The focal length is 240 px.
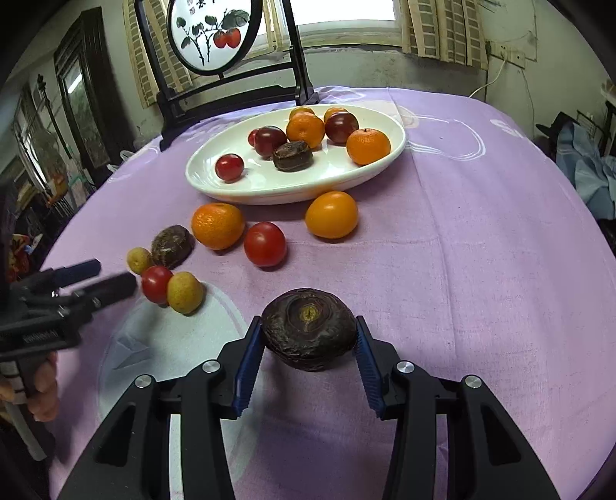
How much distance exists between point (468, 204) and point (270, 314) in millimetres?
190

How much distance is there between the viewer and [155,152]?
0.442 meters

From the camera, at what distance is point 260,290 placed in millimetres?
158

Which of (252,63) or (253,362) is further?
(252,63)

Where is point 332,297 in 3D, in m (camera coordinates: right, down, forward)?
(0.012, 0.018, 0.119)

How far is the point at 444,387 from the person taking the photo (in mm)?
68

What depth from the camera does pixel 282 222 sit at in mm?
197

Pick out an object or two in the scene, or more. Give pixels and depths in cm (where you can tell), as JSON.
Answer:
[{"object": "round painted screen", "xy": [216, 34]}, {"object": "tomato", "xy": [265, 244], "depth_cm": 15.7}, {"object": "small orange", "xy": [332, 215], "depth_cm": 16.0}, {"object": "white oval plate", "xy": [269, 189], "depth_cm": 16.6}, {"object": "dark brown water chestnut", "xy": [308, 334]}]

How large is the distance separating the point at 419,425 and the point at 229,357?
0.072 m

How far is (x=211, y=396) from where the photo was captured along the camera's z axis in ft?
0.209

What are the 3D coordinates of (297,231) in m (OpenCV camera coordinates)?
(-0.009, -0.024, 0.187)

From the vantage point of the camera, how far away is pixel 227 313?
0.491ft

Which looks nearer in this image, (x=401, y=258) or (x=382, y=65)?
(x=401, y=258)

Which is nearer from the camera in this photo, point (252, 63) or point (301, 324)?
point (301, 324)

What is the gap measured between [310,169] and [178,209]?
0.157 meters

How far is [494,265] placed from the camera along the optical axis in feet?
0.441

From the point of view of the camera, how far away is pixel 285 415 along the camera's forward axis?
0.105m

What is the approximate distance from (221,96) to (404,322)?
1.296 metres
